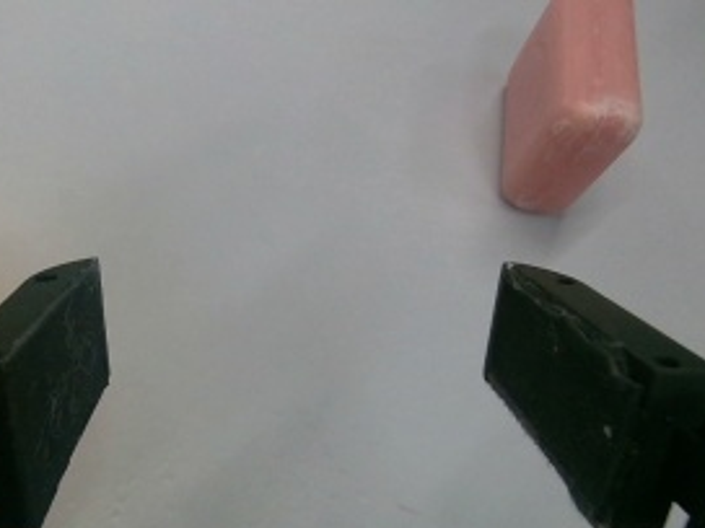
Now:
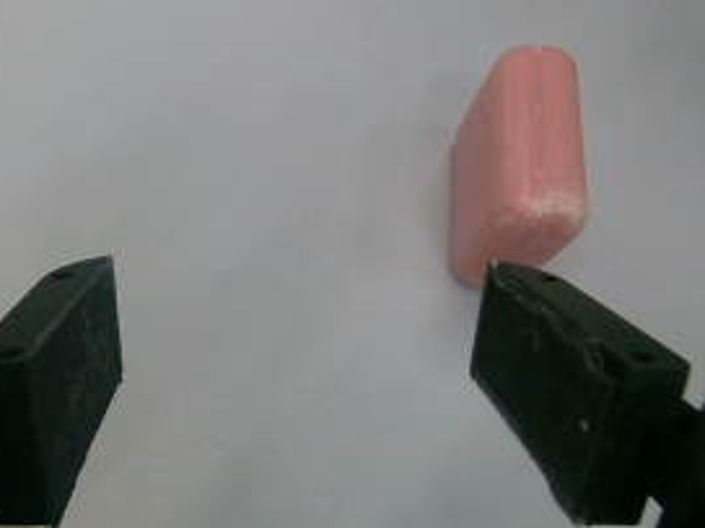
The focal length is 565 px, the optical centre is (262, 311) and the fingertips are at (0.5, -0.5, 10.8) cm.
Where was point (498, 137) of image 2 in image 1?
[555, 54]
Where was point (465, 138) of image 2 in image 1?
[518, 73]
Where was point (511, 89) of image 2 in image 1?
[570, 13]
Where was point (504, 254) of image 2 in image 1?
[556, 165]
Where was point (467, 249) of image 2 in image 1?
[519, 164]
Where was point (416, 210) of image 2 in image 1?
[466, 141]
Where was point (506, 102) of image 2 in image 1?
[564, 23]
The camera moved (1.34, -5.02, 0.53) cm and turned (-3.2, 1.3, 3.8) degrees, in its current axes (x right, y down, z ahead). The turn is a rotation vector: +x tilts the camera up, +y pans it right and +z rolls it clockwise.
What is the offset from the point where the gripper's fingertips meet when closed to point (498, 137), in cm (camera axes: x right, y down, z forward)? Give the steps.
Same point in image 1: (555, 54)
Lens distortion: small
With the camera's turn undone = (555, 54) rotated by (3.2, -1.3, -3.8) degrees = (528, -1)
Disparity in y = -1 - 137 = -138 px
Pixels from centre = -1 - 311 = -312 px
Depth = (focal length × move down - pixels from centre × move ahead) / disparity = (565 × (-5.02) - (-312) × 0.53) / (-138) = (-2836.3 - (-165.36)) / (-138) = -2670.94 / (-138) = 19.4 cm
Right of the camera = (x - centre x) × depth / focal length = (498 - 262) × 19.4 / 565 = 8.1 cm
Down from the camera = (y - centre y) × depth / focal length = (137 - 311) × 19.4 / 565 = -6.0 cm
Offset = (right, down, depth) - fingertips = (8.1, -6.0, 19.4) - (0.5, -0.5, 10.8) = (7.6, -5.5, 8.6) cm
Is that point where the fingertips would close? no
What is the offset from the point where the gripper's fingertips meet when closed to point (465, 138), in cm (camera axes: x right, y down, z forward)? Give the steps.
Same point in image 1: (518, 73)
Lens distortion: small
With the camera's turn undone = (518, 73) rotated by (3.2, -1.3, -3.8) degrees = (492, 21)
Disparity in y = 21 - 138 = -117 px
Pixels from centre = 21 - 311 = -290 px
Depth = (focal length × move down - pixels from centre × move ahead) / disparity = (565 × (-5.02) - (-290) × 0.53) / (-117) = (-2836.3 - (-153.7)) / (-117) = -2682.6 / (-117) = 22.9 cm
Right of the camera = (x - centre x) × depth / focal length = (465 - 262) × 22.9 / 565 = 8.2 cm
Down from the camera = (y - centre y) × depth / focal length = (138 - 311) × 22.9 / 565 = -7.0 cm
Offset = (right, down, depth) - fingertips = (8.2, -7.0, 22.9) - (0.5, -0.5, 10.8) = (7.7, -6.5, 12.1) cm
Is that point where the fingertips would close? no
